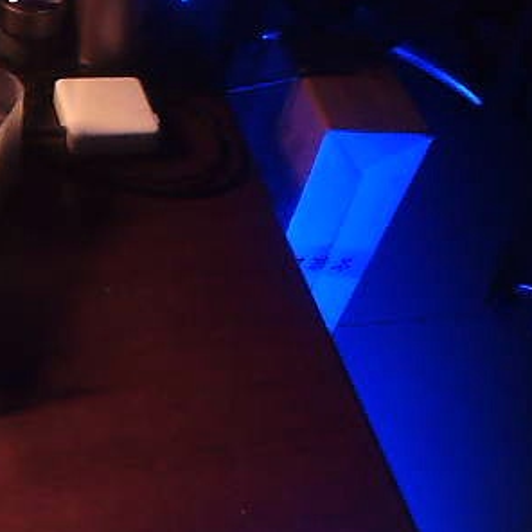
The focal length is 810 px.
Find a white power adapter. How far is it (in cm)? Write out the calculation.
Location: (106, 115)
Endpoints: (58, 115), (155, 115)
Span in pixels = 155 - 58 = 97 px
Real span ~ 8.4 cm
Depth = focal length * real span / span in pixels = 810 * 8.4 / 97 = 70.1 cm
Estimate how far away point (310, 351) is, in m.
0.623
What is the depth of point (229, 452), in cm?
54.9
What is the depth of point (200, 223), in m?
0.689
